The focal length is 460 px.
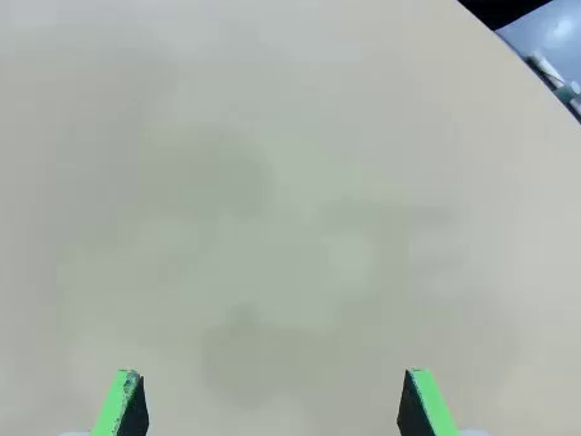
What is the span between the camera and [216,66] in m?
0.278

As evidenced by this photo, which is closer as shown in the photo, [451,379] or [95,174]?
[95,174]

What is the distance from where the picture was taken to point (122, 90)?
0.261 m

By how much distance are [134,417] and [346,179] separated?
0.650 feet

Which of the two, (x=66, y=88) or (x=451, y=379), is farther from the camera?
(x=451, y=379)

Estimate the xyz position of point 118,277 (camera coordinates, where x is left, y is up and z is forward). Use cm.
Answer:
(9.5, -3.2, 24.1)

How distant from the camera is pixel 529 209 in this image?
31.6 centimetres

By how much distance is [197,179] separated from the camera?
0.262 m

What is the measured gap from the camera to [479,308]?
11.40 inches

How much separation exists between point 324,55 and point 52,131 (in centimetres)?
18.2

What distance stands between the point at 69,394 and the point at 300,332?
5.45 inches

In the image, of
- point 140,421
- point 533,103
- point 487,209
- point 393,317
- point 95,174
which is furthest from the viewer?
point 533,103

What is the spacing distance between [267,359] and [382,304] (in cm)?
7.7

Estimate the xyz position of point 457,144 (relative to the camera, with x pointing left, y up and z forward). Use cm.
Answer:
(-11.8, 5.3, 30.9)

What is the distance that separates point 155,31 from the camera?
273 millimetres

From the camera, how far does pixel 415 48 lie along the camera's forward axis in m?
0.317

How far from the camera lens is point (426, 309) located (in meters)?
0.280

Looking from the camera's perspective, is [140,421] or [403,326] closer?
[140,421]

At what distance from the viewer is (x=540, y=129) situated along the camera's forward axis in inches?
13.18

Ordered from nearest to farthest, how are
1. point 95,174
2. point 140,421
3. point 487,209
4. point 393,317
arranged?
point 140,421, point 95,174, point 393,317, point 487,209

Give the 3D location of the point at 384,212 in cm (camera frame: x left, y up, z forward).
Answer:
(-5.9, 0.4, 28.5)

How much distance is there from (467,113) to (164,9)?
225 mm

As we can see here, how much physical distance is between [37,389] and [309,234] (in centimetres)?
18.4
